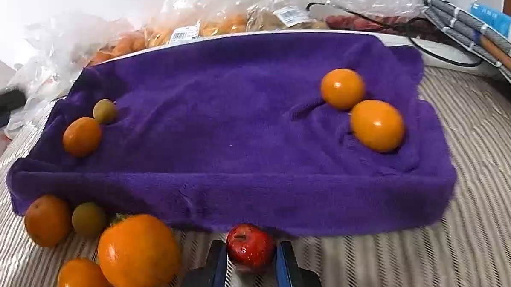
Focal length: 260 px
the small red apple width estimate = 0.021 metres
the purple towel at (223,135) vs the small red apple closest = the small red apple
